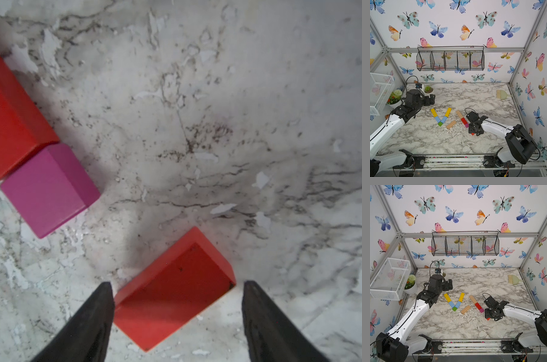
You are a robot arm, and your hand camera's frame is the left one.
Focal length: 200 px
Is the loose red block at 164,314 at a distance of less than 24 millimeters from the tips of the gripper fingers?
Yes
